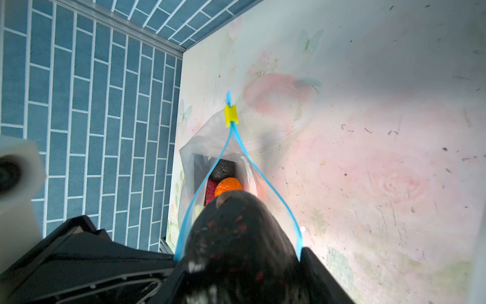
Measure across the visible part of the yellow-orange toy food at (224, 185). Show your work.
Actual size ≈ 5.3 cm
Edge pixels: (215, 188), (239, 182)
Apparent size = √((239 − 215)² + (188 − 182)²) = 25 px
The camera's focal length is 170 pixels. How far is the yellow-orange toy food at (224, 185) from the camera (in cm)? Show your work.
Depth = focal length × actual size ÷ apparent size = 170 × 5.3 ÷ 25 = 36.0 cm
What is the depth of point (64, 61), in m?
0.48
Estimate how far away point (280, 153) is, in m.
0.32
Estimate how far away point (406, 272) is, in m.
0.19
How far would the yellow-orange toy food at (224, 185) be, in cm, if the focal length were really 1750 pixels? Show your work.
Depth = focal length × actual size ÷ apparent size = 1750 × 5.3 ÷ 25 = 371.0 cm
